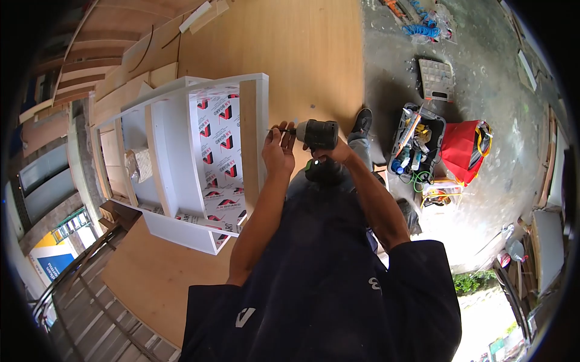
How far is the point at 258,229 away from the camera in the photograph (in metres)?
0.384

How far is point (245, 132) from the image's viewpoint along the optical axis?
0.491 metres

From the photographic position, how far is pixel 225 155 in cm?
132.5

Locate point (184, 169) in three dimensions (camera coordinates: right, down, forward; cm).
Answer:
(-41.5, -8.7, 63.7)

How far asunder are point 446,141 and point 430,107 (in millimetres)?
259

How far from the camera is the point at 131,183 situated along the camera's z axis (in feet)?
2.288

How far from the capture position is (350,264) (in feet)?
0.948

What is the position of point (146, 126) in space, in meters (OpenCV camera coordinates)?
(-0.574, -0.260, 0.543)

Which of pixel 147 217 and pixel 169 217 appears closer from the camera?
pixel 169 217

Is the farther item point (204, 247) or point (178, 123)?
point (204, 247)

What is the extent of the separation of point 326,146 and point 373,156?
903 millimetres

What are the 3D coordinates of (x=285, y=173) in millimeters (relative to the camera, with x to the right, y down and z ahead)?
(-14, -41, 431)

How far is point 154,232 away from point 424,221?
1898 mm

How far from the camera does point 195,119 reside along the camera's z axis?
4.022ft

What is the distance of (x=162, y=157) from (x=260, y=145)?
444 mm

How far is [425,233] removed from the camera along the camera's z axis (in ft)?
3.864

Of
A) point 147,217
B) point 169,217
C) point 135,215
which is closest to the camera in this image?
point 169,217

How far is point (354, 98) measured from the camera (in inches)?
39.67

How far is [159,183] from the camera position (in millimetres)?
651

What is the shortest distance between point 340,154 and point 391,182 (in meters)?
0.986

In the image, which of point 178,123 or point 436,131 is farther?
point 436,131

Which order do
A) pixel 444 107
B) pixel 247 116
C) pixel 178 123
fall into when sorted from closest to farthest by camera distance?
pixel 247 116 < pixel 178 123 < pixel 444 107

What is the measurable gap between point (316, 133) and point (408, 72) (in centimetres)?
110.1
